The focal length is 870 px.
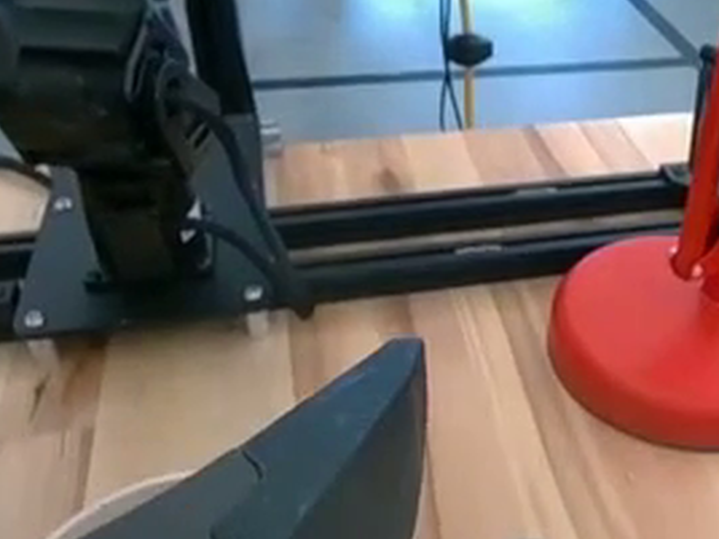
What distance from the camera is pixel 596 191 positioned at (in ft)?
1.791

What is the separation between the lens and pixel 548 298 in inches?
19.49

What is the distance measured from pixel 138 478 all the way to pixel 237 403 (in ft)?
0.190

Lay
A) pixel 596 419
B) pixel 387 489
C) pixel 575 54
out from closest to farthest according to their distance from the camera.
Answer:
1. pixel 387 489
2. pixel 596 419
3. pixel 575 54

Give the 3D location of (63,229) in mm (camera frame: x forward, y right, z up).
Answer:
(525, -162, 23)

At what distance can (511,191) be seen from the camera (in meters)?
0.552

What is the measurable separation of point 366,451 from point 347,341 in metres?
0.398

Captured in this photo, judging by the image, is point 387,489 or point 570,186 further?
point 570,186

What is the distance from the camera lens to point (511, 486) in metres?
0.391

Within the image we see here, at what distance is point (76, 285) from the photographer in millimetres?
487

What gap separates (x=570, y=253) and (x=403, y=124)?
2.056 m

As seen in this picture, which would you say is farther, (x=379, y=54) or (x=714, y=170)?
(x=379, y=54)

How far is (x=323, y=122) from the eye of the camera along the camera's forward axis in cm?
255.8

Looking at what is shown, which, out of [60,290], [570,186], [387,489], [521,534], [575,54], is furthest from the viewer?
[575,54]

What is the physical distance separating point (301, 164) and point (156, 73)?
23.2 centimetres

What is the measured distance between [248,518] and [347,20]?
322.6 centimetres

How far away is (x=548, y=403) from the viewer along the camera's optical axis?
1.411 feet

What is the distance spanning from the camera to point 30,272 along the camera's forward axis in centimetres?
49.5

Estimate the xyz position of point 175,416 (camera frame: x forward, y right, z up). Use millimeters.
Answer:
(442, -85, -71)

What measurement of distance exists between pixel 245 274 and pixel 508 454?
174 mm

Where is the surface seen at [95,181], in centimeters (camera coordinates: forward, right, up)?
(44.3, -12.2, 4.2)

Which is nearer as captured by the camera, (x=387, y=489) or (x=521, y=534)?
(x=387, y=489)

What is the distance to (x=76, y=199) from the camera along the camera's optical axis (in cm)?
54.8
